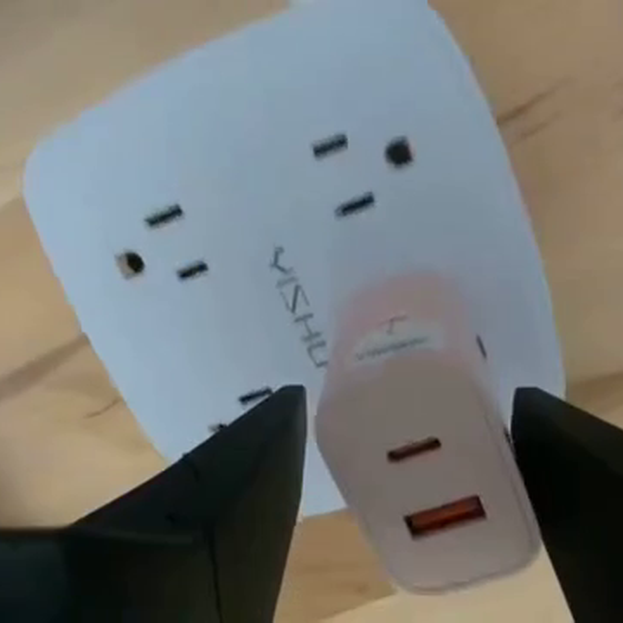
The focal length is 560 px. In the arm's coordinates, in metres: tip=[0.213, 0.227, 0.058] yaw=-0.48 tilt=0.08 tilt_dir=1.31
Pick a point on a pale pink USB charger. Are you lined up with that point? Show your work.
Pale pink USB charger: pixel (409, 431)
Where the gripper would land: (414, 415)
Error right in the image ≈ -0.002 m
Error up in the image ≈ 0.009 m, after correcting for the viewing angle (in raw pixels, the point is below the landing spot)
Image right, in the arm's axes = (cos(yaw), sin(yaw)) = (cos(-0.48), sin(-0.48)) = (0.887, -0.462)
Image up, in the arm's axes = (-sin(yaw), cos(yaw)) = (0.462, 0.887)
Move = error right · image right + error up · image up = -0.002 · (0.887, -0.462) + 0.009 · (0.462, 0.887) = (0.002, 0.009) m
Goal = tip + move = (0.213, 0.227) + (0.002, 0.009) = (0.215, 0.236) m
Distance to move = √(0.002² + 0.009²) = 0.009 m
Lined up (within 0.02 m)? 0.009 < 0.02, so yes
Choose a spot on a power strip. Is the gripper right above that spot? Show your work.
Power strip: pixel (237, 225)
Where the gripper would land: (414, 415)
Error right in the image ≈ -0.036 m
Error up in the image ≈ 0.035 m
Image right, in the arm's axes = (cos(yaw), sin(yaw)) = (cos(-0.48), sin(-0.48)) = (0.887, -0.462)
Image up, in the arm's axes = (-sin(yaw), cos(yaw)) = (0.462, 0.887)
Move = error right · image right + error up · image up = -0.036 · (0.887, -0.462) + 0.035 · (0.462, 0.887) = (-0.016, 0.048) m
Goal = tip + move = (0.213, 0.227) + (-0.016, 0.048) = (0.197, 0.275) m
Distance to move = √((-0.016)² + 0.048²) = 0.051 m
Lined up (within 0.02 m)? 0.051 ≥ 0.02, so no
